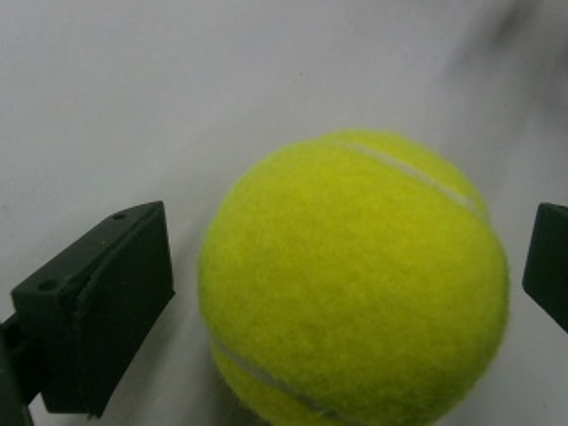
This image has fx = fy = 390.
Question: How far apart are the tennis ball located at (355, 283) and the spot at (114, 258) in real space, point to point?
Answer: 4.5 cm

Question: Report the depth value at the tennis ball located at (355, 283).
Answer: 5.5 cm

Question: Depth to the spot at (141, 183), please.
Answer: 11.8 cm

